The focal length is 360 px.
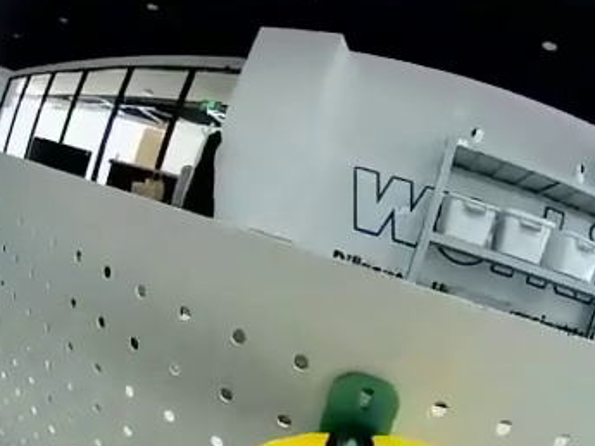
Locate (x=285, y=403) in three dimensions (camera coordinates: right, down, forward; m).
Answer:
(-0.006, 0.066, 0.123)

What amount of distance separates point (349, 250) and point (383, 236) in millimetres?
273

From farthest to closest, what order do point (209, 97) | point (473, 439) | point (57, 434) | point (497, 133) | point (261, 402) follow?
point (209, 97) → point (497, 133) → point (57, 434) → point (261, 402) → point (473, 439)

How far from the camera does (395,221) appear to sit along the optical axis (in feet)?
8.402

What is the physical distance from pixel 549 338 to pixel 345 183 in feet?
8.617

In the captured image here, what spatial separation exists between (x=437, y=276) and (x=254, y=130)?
1738 mm

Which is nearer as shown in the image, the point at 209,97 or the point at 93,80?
the point at 209,97

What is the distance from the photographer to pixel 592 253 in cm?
158.4

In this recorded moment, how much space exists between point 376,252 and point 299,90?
1.359 meters

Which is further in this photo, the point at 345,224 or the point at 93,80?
the point at 93,80

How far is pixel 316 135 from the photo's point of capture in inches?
103.30

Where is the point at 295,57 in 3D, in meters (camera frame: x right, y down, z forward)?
(-0.042, -1.322, 2.699)

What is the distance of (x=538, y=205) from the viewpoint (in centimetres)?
221.8

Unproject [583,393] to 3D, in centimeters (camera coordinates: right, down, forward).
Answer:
(9.9, 5.8, 8.7)

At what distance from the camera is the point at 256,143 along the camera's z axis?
271.8 cm

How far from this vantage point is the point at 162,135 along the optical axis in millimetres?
3822

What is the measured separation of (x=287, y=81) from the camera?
2697 mm

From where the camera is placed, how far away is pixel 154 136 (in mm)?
3858

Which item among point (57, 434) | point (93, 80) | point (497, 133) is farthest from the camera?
point (93, 80)

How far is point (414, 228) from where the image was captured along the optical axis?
251.3cm

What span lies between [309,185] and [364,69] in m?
1.054

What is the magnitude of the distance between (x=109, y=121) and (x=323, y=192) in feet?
10.193

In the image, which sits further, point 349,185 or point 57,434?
point 349,185
